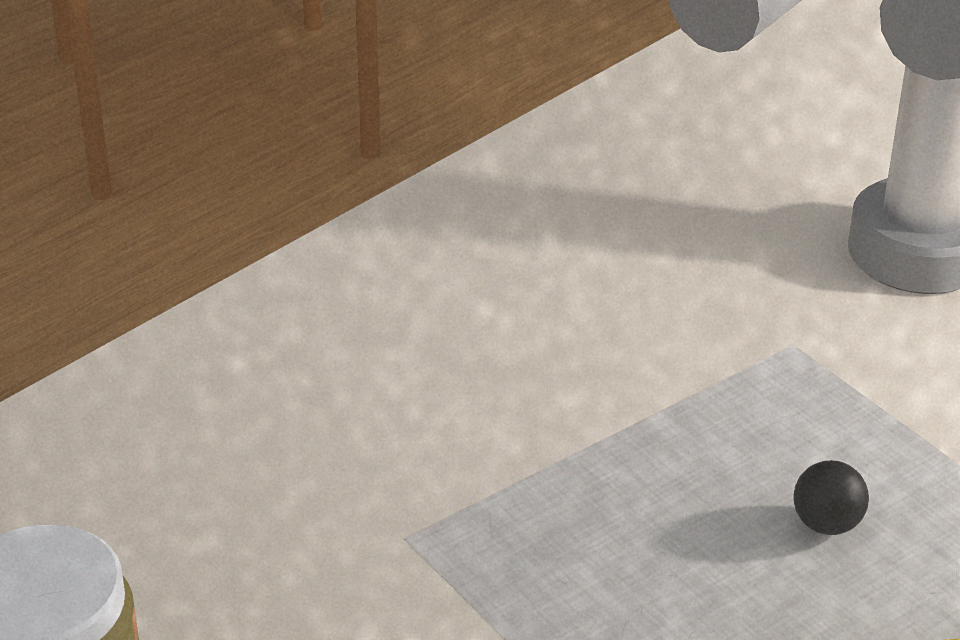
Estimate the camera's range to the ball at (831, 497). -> Approx. 1039 millimeters.
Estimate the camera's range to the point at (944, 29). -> Approx. 1131 millimeters.
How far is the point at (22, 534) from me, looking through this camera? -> Approx. 864 millimeters.
